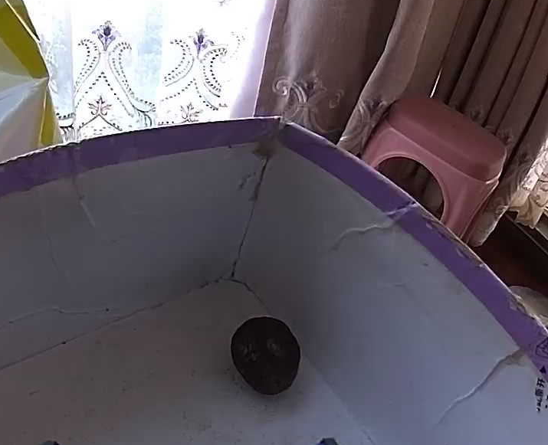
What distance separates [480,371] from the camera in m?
0.185

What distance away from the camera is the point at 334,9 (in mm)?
862

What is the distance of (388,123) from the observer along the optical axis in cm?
98.5

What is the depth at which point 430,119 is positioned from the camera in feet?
3.253

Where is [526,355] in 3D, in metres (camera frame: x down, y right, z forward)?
(0.047, 0.105, 0.168)

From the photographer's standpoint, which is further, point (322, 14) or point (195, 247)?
point (322, 14)

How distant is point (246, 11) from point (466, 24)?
2.112 feet

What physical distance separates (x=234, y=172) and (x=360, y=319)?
0.312 feet

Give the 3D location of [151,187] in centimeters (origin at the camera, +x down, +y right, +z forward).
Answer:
(-1.7, -5.5, 21.0)

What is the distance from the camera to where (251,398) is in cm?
23.3

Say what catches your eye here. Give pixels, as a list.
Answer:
- box (462,242)

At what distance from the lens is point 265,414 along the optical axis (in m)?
0.228

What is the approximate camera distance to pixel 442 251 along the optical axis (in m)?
0.194

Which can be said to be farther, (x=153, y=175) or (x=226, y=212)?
(x=226, y=212)

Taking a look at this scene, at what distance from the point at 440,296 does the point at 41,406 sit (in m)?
0.195

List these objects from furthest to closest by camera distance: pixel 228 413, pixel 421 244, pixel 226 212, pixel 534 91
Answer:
1. pixel 534 91
2. pixel 226 212
3. pixel 228 413
4. pixel 421 244

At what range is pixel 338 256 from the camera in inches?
9.17
